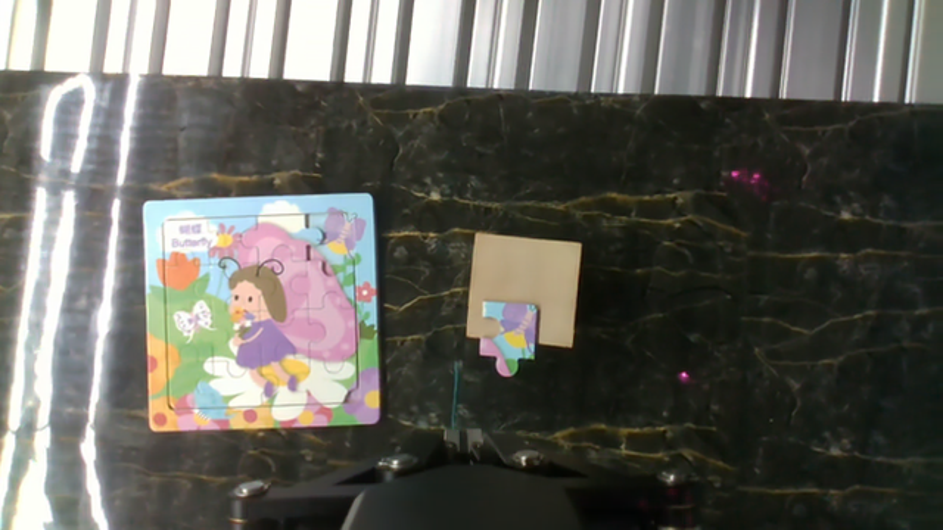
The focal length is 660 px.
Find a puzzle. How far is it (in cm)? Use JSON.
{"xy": [263, 351], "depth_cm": 42.1}
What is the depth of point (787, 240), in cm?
41.1
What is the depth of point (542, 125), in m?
0.420
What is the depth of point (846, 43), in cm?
41.4
